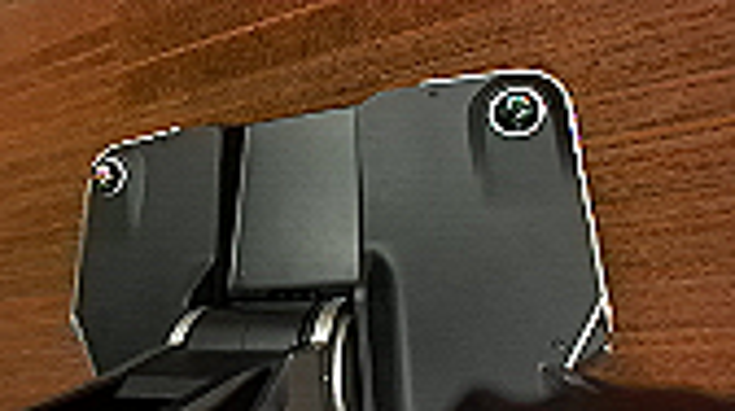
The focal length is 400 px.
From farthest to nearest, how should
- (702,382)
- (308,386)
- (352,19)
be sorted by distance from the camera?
(352,19)
(702,382)
(308,386)

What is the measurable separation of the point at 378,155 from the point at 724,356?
23.28 inches

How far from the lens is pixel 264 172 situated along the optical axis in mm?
530

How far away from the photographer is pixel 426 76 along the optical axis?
70.9 centimetres

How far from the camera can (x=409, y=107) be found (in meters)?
0.441

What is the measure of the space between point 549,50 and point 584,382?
556 millimetres

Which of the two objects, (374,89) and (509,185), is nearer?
(509,185)

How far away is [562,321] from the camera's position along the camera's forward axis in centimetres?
36.3

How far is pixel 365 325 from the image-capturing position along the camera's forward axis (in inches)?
15.59

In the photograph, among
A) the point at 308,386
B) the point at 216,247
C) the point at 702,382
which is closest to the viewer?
the point at 308,386

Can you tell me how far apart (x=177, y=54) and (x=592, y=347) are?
916mm

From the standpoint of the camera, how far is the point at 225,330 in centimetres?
37.8

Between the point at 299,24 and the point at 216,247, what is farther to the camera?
the point at 299,24

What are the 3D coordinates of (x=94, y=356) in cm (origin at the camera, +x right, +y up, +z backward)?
(-35.5, -19.8, -51.5)

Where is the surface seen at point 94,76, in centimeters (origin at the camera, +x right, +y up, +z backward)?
(-63.1, 29.9, -91.6)

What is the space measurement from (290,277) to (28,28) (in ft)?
3.473

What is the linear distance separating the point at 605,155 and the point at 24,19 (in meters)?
1.357

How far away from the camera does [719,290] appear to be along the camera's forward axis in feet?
1.895

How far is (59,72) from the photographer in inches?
37.26

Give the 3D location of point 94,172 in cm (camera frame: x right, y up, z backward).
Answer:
(-38.4, 4.6, -55.7)

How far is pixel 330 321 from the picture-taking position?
0.369m

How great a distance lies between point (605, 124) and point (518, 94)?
0.320 m

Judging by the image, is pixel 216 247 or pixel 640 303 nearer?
pixel 216 247
